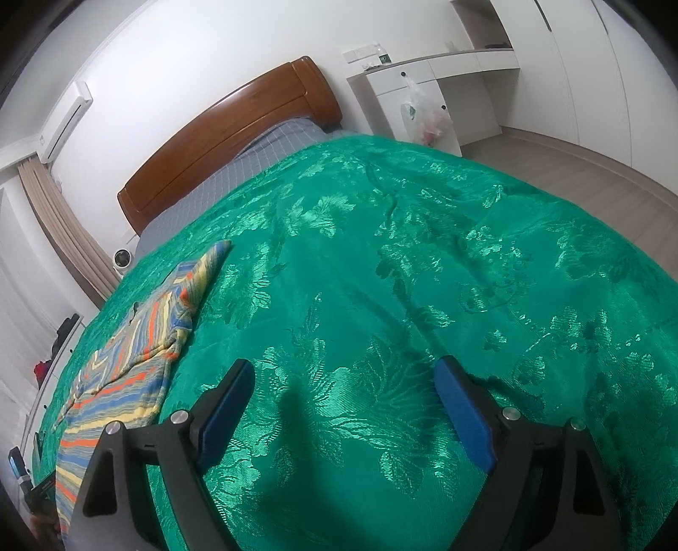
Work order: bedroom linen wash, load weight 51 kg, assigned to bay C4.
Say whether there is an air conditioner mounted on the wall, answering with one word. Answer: Yes
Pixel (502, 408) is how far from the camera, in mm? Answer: Somewhere near 68 mm.
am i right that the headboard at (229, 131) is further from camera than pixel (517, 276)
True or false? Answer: true
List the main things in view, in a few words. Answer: Bed, headboard, striped cloth, air conditioner, curtains, white cabinets, plastic bag, gripper
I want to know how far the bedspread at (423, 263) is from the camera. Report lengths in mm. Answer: 147 mm.
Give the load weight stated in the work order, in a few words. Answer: 51 kg
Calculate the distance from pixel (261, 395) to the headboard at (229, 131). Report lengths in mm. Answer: approx 1817 mm
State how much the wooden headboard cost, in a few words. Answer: Can't tell from the photo
